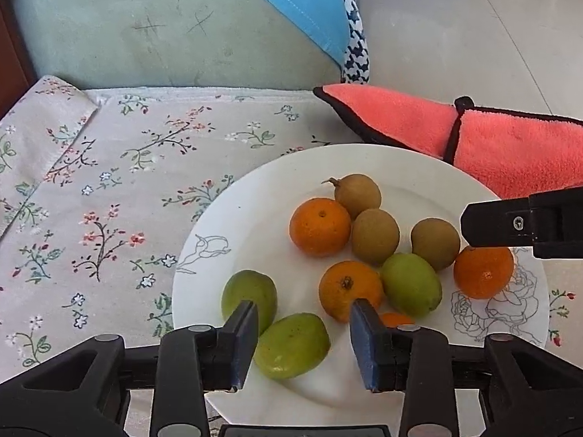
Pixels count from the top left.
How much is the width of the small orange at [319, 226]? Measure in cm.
3.3 centimetres.
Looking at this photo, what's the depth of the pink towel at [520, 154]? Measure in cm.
26.5 centimetres.
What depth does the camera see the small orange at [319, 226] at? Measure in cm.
22.8 centimetres.
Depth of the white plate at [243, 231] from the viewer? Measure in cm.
25.0 centimetres.
